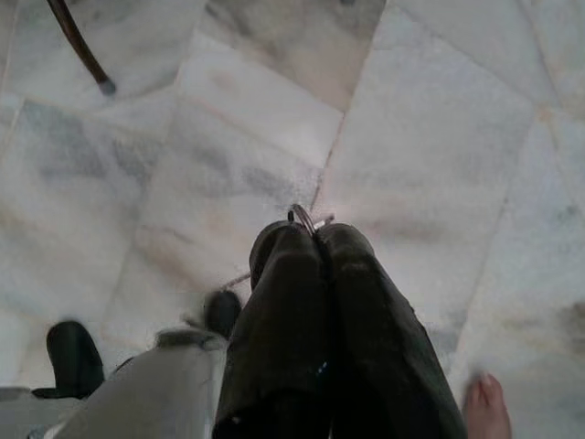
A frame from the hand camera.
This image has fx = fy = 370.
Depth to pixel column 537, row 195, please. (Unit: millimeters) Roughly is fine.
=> 682
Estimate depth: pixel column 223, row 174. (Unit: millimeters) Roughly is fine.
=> 656
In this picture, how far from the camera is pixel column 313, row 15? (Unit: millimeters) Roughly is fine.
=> 687
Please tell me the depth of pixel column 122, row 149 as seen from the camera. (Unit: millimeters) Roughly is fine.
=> 655
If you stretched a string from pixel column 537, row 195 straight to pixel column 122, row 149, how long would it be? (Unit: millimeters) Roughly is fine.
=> 767
